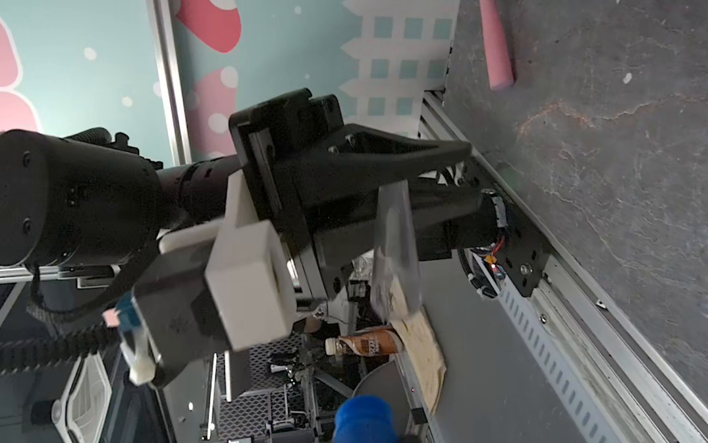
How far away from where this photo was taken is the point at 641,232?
0.337 meters

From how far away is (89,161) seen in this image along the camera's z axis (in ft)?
0.653

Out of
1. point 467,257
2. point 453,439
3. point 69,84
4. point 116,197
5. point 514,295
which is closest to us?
point 116,197

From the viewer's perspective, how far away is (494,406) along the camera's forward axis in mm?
580

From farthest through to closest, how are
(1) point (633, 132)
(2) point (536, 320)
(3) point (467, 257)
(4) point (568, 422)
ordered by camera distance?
(3) point (467, 257)
(2) point (536, 320)
(4) point (568, 422)
(1) point (633, 132)

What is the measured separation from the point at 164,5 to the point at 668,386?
2.277 feet

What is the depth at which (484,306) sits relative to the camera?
59.8cm

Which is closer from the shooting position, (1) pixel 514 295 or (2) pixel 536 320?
(2) pixel 536 320

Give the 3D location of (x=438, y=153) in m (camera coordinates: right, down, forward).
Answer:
(0.039, -0.029, 0.201)

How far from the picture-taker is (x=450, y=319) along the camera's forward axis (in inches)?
28.22

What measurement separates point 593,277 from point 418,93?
1.546ft

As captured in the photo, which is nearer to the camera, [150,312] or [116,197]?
[150,312]

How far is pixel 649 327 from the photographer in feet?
1.097

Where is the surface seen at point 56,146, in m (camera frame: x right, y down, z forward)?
(-0.124, -0.029, 0.188)

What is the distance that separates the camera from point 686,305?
0.992ft

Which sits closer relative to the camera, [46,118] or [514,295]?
[514,295]

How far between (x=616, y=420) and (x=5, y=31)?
843 millimetres

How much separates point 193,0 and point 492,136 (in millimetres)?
455

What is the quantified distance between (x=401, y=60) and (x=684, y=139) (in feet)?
1.659

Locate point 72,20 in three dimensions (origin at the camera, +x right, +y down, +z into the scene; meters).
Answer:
(-0.391, -0.259, 0.625)

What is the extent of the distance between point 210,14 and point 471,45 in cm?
37.6

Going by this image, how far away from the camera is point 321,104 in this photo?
0.242 metres

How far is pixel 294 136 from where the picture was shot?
0.222m
